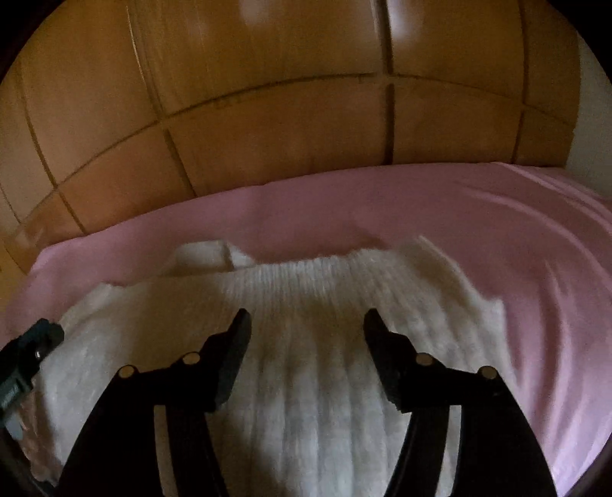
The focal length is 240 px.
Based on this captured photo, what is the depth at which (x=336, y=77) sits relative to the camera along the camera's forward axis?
0.27 metres

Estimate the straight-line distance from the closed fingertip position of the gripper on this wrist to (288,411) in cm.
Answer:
7.2

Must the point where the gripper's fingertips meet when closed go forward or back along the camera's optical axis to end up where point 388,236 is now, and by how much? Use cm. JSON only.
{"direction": "forward", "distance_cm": 12.5}

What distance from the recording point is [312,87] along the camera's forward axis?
0.28 metres

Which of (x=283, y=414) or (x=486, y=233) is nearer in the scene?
(x=283, y=414)

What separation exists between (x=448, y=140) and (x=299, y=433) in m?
0.47

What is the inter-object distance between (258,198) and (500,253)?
35.0 centimetres

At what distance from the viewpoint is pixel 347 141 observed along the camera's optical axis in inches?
13.63

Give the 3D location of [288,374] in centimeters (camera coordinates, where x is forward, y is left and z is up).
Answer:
(15.8, 1.1, -8.8)

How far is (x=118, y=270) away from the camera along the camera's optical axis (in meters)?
0.30

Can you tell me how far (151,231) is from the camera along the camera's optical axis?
358 millimetres

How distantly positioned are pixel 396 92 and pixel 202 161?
0.34m

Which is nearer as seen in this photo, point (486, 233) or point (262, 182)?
point (486, 233)

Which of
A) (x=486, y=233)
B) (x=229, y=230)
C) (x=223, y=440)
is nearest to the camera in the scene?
(x=223, y=440)

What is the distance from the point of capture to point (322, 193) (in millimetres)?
339

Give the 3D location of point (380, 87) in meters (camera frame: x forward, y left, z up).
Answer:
(0.280, -0.117, 0.257)

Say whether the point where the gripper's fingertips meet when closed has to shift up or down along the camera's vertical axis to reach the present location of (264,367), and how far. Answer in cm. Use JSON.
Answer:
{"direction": "down", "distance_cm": 4.9}

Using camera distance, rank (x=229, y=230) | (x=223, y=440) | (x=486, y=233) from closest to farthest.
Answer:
1. (x=223, y=440)
2. (x=486, y=233)
3. (x=229, y=230)

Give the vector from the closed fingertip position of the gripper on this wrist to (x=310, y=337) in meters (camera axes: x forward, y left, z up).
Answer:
(0.050, -0.004, -0.028)

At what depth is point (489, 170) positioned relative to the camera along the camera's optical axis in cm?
32.6

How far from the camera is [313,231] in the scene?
0.924 feet

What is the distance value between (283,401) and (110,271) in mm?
366

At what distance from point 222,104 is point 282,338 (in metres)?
0.34

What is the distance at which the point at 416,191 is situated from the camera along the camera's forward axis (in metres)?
0.31

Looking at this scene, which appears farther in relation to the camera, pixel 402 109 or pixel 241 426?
pixel 402 109

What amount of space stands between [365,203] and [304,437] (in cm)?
27.6

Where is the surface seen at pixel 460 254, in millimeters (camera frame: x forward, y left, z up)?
(213, -167, 1)
